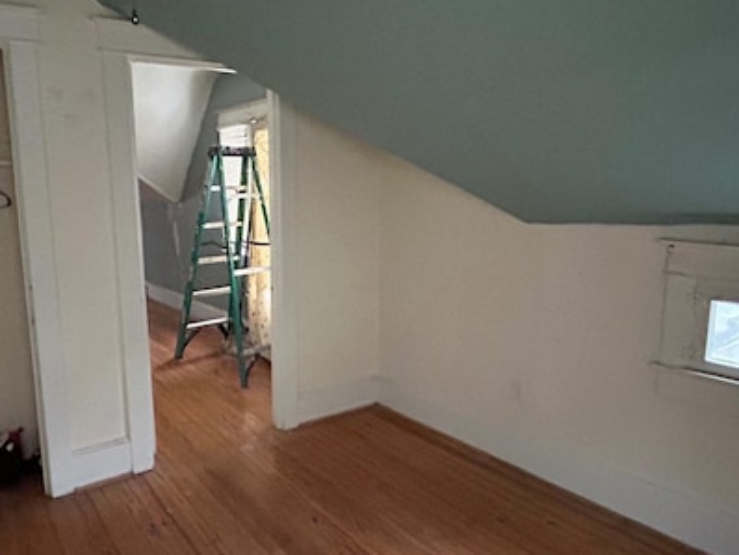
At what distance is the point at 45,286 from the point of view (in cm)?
223

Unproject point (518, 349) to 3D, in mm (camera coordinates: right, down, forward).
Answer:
(732, 367, 2813)

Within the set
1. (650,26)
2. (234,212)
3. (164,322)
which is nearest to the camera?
(650,26)

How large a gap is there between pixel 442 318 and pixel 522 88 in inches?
68.8

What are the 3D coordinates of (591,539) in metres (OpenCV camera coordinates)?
(0.89, 1.07, 2.29)

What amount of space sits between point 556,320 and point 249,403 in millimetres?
1989

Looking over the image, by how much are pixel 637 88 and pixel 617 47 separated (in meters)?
0.15

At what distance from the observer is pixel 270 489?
2.53m

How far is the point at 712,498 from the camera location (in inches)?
87.4

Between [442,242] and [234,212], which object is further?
[234,212]

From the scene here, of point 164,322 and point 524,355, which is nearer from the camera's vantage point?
point 524,355

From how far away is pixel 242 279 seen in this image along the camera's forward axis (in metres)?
4.60

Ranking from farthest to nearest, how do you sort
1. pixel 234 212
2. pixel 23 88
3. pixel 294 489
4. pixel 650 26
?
pixel 234 212 > pixel 294 489 > pixel 23 88 > pixel 650 26

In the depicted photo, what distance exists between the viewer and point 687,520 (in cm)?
228

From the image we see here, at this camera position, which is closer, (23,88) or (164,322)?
(23,88)

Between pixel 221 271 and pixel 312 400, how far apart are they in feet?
7.91

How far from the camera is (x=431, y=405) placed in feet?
10.7

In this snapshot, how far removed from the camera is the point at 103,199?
236 centimetres

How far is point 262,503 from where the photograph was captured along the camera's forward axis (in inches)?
94.6

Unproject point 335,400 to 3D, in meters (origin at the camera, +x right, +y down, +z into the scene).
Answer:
(-0.23, 0.77, 3.39)

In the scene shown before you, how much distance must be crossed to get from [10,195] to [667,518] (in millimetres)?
3321

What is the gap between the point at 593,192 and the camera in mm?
2070

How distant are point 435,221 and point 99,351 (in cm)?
191
